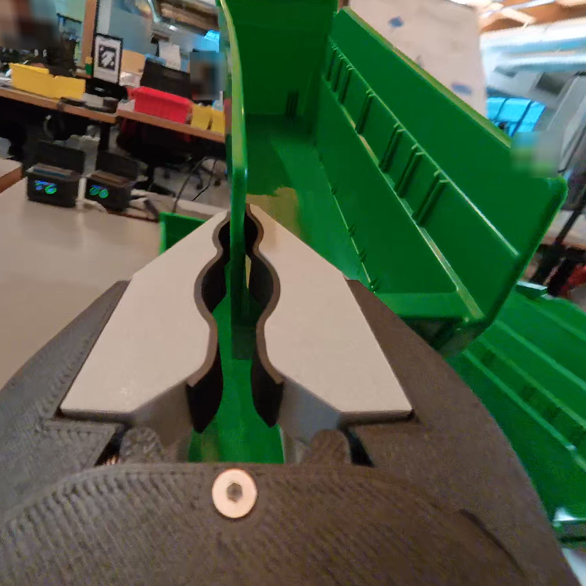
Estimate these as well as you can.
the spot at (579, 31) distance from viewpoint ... 199.0 in.
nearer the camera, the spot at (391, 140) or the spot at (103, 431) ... The spot at (103, 431).
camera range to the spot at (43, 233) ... 18.1 in.
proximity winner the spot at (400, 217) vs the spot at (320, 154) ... The spot at (400, 217).
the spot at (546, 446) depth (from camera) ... 11.3 in.
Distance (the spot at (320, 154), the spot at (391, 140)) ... 3.8 in.
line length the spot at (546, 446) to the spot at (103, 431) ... 12.1 in.
